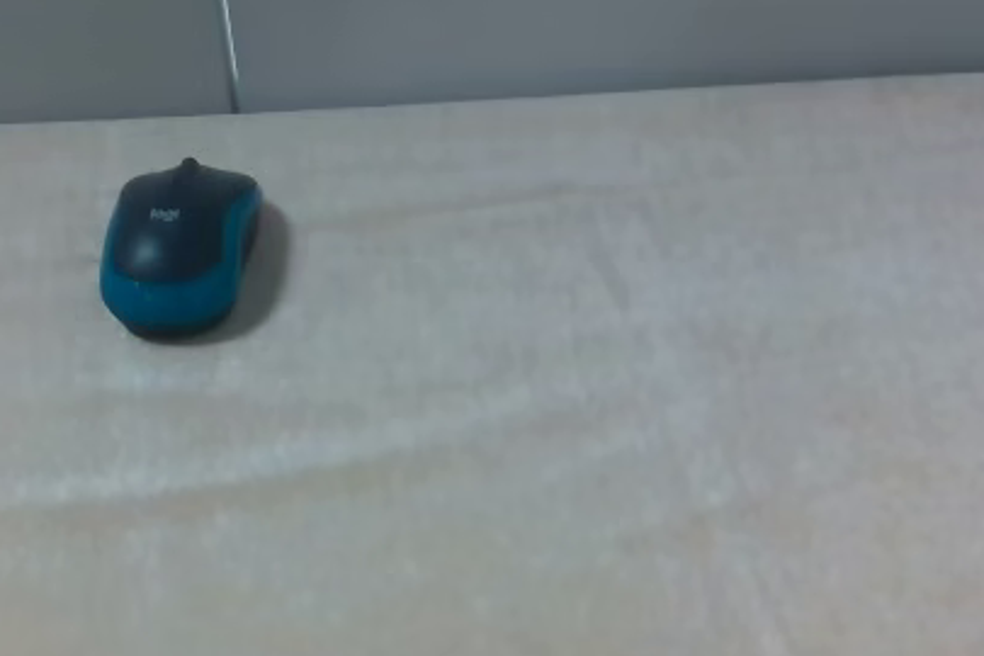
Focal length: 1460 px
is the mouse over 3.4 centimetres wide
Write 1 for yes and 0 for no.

1

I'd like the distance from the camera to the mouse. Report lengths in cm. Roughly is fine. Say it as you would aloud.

fifty-five centimetres

